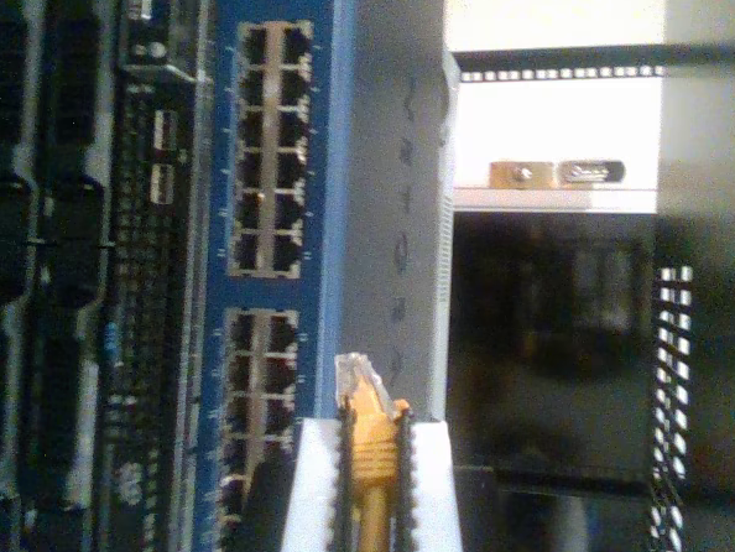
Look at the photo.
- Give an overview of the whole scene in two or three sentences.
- A gripper at the bottom holds a yellow cable with a clear plastic connector. Behind it is networking equipment turned on its side, with a blue panel of ports and dark hardware to the left. On the right are dark panels, some with rows of holes, and a bright white area with small brass-coloured and silvery pieces.
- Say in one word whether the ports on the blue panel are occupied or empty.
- Empty
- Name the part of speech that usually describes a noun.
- An adjective
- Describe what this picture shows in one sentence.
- A gripper holds a yellow cable with a clear plug in front of a blue network switch with rows of ports.
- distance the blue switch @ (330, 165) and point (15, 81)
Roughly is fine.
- About 116 millimeters.
